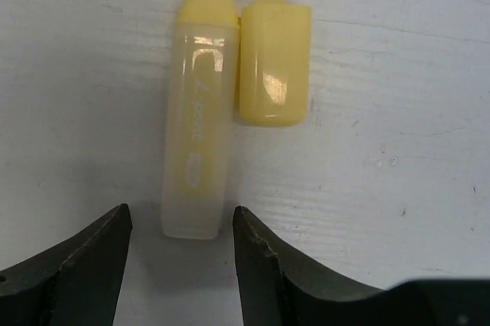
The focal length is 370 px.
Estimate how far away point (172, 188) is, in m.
0.139
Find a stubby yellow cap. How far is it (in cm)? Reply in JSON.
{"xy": [275, 25], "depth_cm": 12.0}
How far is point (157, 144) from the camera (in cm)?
14.4
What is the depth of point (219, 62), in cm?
12.6
